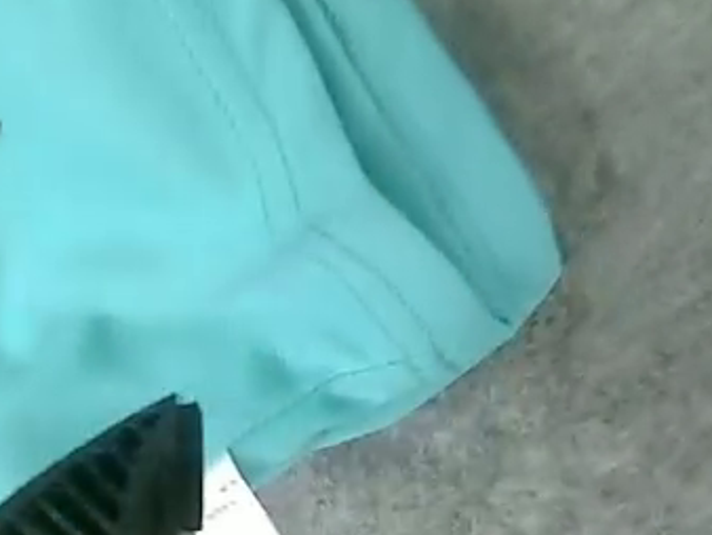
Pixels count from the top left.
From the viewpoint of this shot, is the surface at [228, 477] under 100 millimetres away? No.
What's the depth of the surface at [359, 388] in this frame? It's about 184 millimetres away.
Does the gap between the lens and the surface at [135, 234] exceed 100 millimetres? Yes.
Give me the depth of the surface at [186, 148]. Roughly 175 millimetres.
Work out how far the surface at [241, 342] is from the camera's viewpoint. Looks like 182 millimetres.
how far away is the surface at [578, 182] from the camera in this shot 193 millimetres from the camera.
